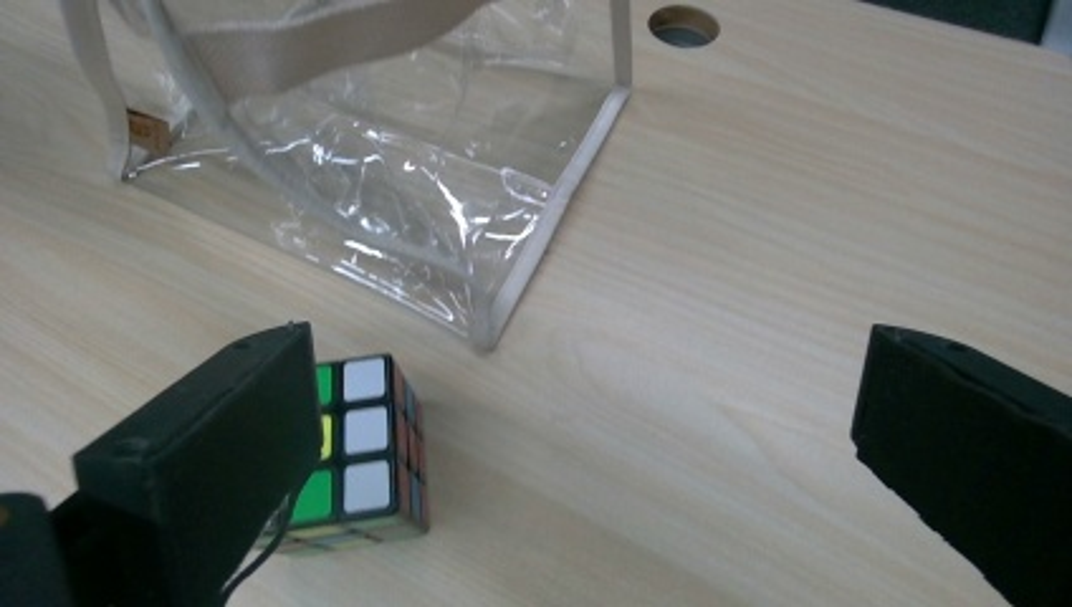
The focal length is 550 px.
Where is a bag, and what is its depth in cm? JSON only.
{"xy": [385, 125], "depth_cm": 33.6}
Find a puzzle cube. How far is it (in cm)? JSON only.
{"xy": [362, 499], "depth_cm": 17.3}
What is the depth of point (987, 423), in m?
0.065
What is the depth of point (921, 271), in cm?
28.0
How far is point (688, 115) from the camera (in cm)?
33.8
